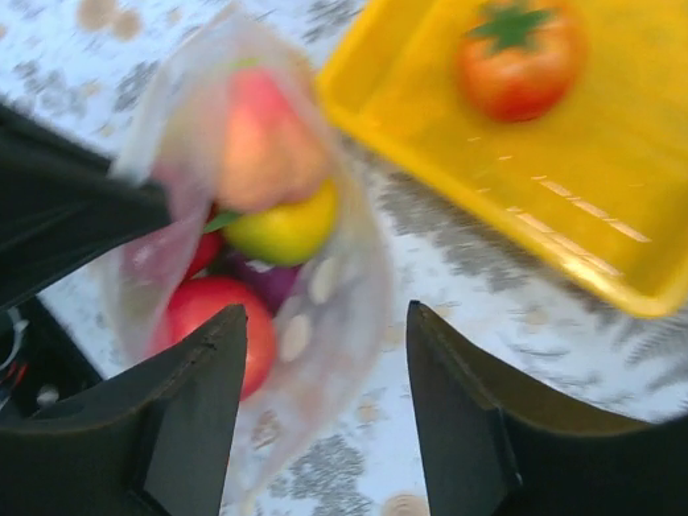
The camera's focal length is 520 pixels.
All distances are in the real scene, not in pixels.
the spot at pixel <633, 112> ↔ the spot at pixel <577, 351> distance	15.9 cm
the spot at pixel <667, 152> ↔ the spot at pixel <466, 124> distance	12.7 cm
the spot at pixel <130, 106> ↔ the spot at pixel <503, 95> distance	31.8 cm
camera depth of the spot at pixel <660, 331>	32.4 cm
lens-to-spot at pixel <130, 106> distance	44.7 cm
camera distance difference the spot at pixel <466, 124> vs the spot at pixel <503, 95>	6.0 cm
